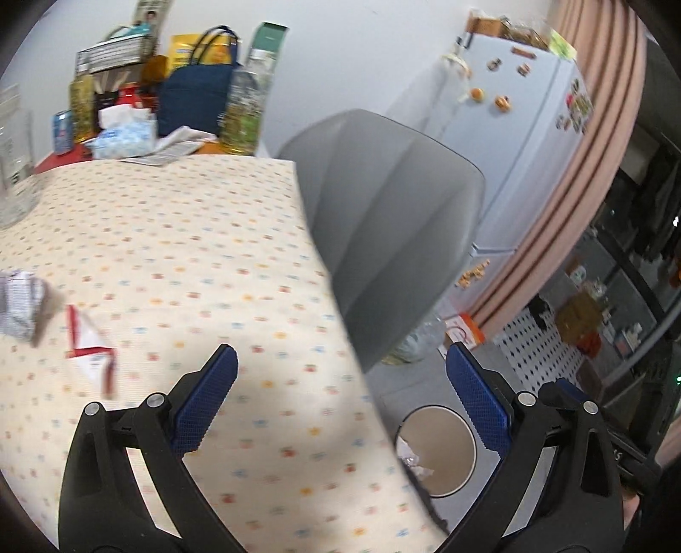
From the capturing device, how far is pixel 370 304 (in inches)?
21.77

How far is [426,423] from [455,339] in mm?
687

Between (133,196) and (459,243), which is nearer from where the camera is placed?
(133,196)

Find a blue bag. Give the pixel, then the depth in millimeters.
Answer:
(196,102), 419 millimeters

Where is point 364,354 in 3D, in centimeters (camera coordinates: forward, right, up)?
(54.1, 5.2, -17.7)

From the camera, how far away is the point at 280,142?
89.3cm

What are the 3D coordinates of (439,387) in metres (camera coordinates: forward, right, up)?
(1.072, 0.463, -0.534)

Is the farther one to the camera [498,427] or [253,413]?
[253,413]

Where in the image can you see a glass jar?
(13, 170)

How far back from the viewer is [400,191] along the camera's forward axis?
20.15 inches

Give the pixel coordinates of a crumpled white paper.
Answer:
(19, 304)

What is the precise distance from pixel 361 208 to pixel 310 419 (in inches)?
18.56

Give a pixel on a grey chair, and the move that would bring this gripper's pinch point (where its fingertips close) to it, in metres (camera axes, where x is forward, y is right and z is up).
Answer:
(383, 221), offset (0.404, 0.091, 0.140)

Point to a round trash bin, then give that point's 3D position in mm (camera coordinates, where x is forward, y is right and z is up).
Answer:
(439,451), at (574, 279, -507)

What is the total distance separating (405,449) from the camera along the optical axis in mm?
630

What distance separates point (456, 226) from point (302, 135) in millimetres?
397

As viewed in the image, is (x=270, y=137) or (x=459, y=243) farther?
(x=270, y=137)

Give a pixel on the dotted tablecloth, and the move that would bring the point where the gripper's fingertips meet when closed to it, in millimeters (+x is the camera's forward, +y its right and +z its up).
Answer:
[179, 238], offset (128, -184, 73)

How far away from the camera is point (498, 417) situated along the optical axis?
63 mm

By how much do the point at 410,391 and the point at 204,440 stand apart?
1048 mm

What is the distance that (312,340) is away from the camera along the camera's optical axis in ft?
0.74

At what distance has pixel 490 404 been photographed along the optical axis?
69mm

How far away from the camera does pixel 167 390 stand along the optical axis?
5.77 inches
